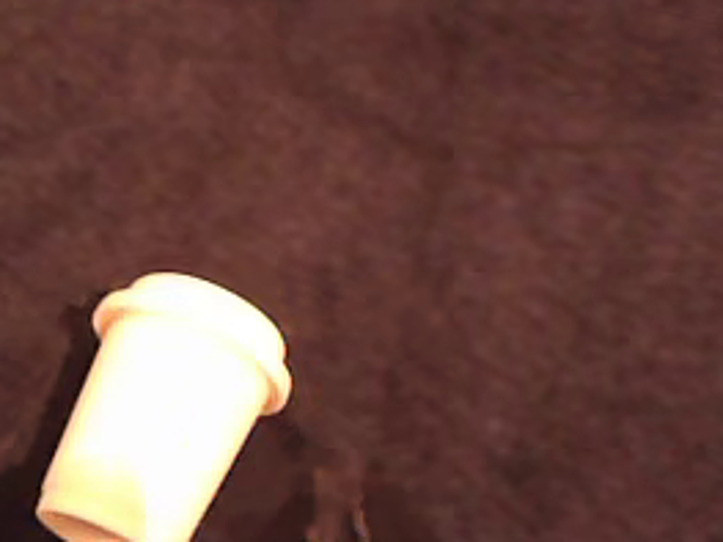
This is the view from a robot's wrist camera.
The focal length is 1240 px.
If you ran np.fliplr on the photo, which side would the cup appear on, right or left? right
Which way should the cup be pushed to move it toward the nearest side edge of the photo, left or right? left
